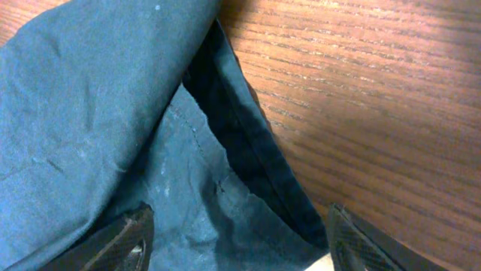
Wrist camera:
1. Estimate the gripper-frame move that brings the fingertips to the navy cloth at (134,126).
5.2cm to the left, 2.4cm up and 4.0cm forward
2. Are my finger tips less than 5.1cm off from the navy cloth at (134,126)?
No
